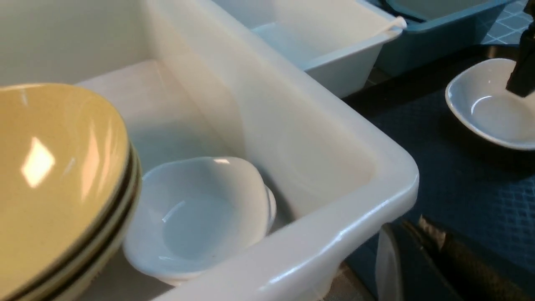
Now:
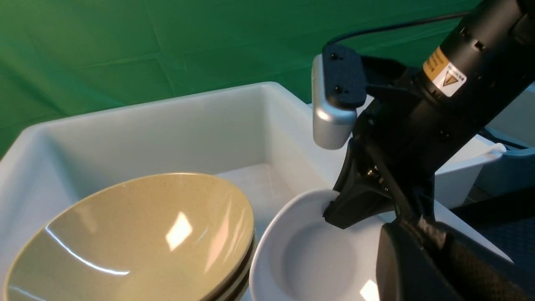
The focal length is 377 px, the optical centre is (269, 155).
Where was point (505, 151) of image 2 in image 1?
[405, 26]
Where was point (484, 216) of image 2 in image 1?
[383, 98]
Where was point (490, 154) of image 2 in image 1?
[391, 31]
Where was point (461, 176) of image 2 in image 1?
[361, 58]
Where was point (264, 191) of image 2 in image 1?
[152, 94]
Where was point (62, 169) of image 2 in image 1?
out of view
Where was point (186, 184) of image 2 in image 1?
[34, 101]
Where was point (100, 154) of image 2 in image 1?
out of view
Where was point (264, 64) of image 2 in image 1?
out of view
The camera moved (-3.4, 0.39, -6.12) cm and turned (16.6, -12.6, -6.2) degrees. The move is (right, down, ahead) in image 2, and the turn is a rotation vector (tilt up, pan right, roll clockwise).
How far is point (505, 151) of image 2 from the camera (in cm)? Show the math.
Match in image 1: (405, 26)
Lens distortion: small
Corrected for the turn = (405, 26) rotated by (-16.6, 12.6, 6.2) degrees = (507, 153)
Parallax in x = 507 - 505 = 2 px, too small to triangulate
Estimated depth ≈ 45.7 cm
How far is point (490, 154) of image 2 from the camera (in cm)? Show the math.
Match in image 1: (391, 31)
Lens distortion: small
Corrected for the turn = (391, 31) rotated by (-16.6, 12.6, 6.2) degrees = (491, 157)
Parallax in y = 157 - 154 = 3 px, too small to triangulate
Estimated depth ≈ 46.0 cm
